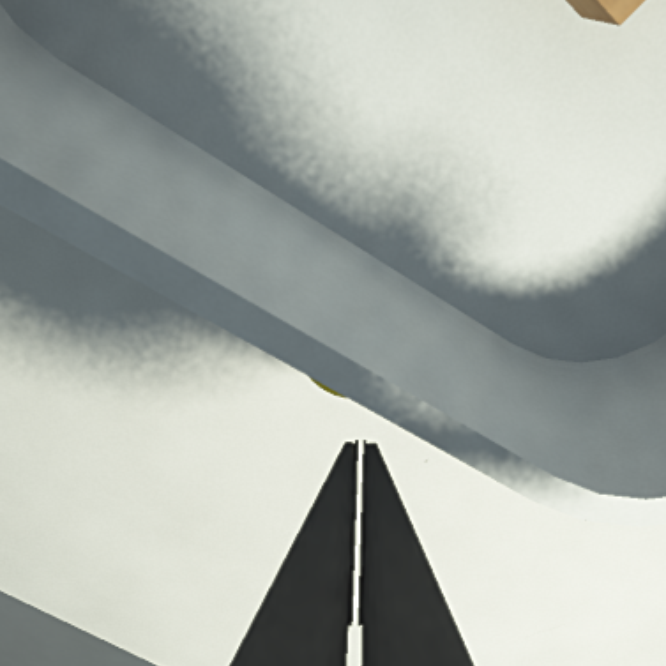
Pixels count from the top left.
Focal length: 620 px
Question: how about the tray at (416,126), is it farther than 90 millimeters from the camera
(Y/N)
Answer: Y

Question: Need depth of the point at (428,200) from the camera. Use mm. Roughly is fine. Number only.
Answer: 121

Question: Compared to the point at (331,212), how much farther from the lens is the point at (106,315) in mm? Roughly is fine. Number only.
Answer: 21

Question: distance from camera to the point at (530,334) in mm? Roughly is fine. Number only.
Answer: 134

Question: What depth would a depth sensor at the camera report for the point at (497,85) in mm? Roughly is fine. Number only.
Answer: 109

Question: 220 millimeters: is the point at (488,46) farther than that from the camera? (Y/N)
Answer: N

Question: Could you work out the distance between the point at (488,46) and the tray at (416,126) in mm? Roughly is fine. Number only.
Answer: 18

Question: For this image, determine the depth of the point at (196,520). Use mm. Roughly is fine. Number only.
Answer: 176

